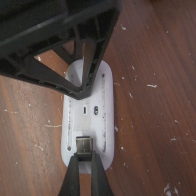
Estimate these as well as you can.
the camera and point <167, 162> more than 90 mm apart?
Yep
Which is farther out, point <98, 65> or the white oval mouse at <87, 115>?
white oval mouse at <87, 115>
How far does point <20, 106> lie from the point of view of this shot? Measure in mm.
124
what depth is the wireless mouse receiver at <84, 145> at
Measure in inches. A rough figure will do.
4
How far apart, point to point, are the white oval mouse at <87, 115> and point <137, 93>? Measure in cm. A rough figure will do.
8
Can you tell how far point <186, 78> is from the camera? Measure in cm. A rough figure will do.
17
